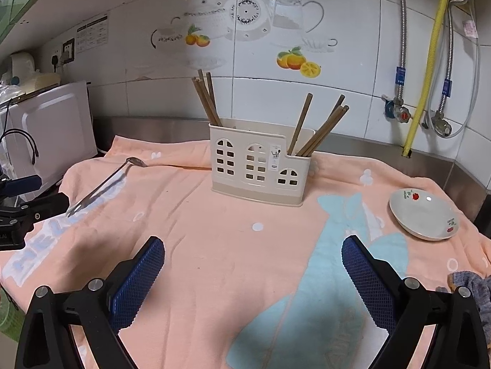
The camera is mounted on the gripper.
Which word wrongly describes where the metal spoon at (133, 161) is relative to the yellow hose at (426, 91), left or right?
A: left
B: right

B

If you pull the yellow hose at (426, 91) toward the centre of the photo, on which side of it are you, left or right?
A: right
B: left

B

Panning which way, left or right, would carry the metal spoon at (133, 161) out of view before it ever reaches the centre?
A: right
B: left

A

